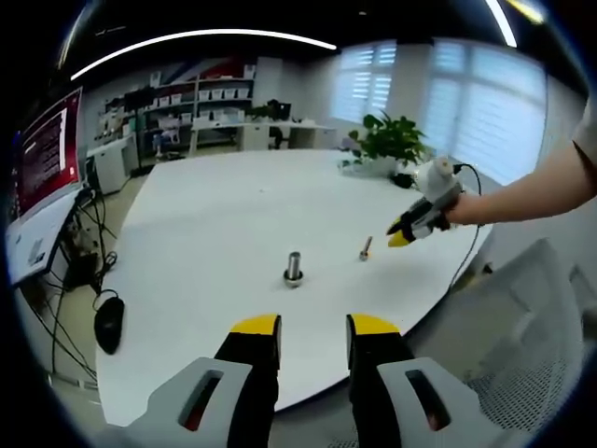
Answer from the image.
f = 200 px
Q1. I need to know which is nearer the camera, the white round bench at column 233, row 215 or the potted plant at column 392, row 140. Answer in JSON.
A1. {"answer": "white round bench"}

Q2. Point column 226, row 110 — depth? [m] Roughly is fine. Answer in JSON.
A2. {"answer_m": 3.9}

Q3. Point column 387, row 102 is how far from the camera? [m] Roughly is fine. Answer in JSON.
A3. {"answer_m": 2.5}

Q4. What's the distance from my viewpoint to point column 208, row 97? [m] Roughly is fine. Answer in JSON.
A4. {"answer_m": 3.5}

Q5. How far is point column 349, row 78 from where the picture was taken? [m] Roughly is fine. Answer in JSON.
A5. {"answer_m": 3.0}

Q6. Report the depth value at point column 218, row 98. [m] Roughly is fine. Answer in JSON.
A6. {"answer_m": 3.7}

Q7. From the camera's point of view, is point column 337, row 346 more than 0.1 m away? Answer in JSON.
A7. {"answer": true}

